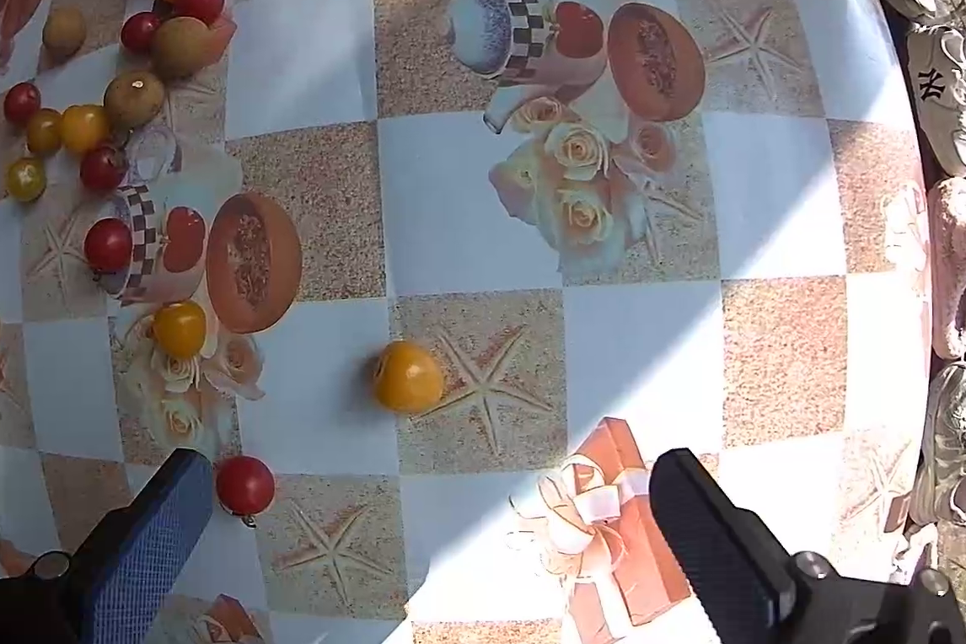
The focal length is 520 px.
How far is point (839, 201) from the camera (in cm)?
16.3
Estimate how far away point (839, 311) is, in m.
0.17
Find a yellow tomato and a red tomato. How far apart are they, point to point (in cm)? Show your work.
Yellow tomato: at (407, 375), depth ≈ 16.7 cm
Red tomato: at (245, 485), depth ≈ 17.4 cm
Gap in the image plane ≈ 7.4 cm
Depth gap = 17.4 - 16.7 = 0.7 cm
Total distance = sqrt(gap in the image plane^2 + depth gap^2) = sqrt(7.4^2 + 0.7^2) = 7.4 cm
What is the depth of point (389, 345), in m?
0.17
